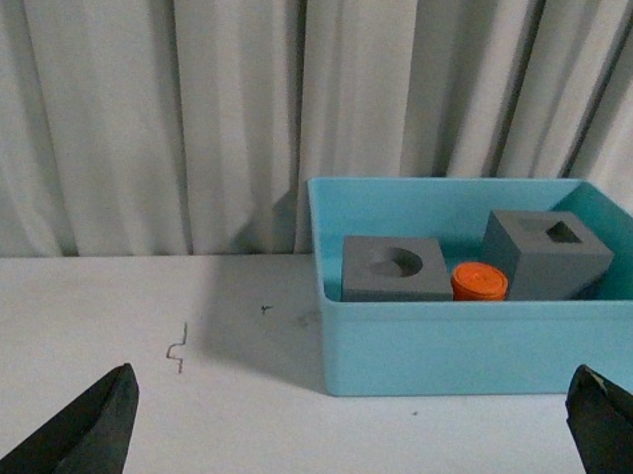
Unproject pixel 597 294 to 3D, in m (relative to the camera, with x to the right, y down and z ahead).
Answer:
(0.271, 0.056, 0.520)

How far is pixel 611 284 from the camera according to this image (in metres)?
0.54

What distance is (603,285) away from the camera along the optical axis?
1.811 ft

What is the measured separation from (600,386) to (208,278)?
526 mm

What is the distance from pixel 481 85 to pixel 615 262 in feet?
0.73

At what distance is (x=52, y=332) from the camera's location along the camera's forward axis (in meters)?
0.50

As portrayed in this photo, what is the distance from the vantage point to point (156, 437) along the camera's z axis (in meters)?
0.40

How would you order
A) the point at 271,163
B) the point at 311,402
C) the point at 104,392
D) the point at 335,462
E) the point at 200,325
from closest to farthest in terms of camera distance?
the point at 104,392 → the point at 335,462 → the point at 311,402 → the point at 200,325 → the point at 271,163

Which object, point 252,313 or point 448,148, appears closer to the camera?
point 252,313

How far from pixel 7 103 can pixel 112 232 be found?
0.17 metres

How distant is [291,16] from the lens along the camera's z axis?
500mm

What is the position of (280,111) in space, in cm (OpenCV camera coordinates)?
(-3.7, -12.7, 54.3)

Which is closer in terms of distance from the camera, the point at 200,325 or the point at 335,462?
the point at 335,462

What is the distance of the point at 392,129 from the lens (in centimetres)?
56.7

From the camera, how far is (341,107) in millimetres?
537

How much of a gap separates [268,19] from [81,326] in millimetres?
343

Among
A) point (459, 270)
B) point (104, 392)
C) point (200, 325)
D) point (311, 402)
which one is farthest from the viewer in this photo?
point (200, 325)

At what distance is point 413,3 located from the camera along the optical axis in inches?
19.62

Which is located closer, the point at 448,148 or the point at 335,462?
the point at 335,462

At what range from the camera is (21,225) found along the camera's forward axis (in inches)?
22.93

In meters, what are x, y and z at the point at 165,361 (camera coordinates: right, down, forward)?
(-0.136, 0.113, 0.471)

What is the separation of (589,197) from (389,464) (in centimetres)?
38.5

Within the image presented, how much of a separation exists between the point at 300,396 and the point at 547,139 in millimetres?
392
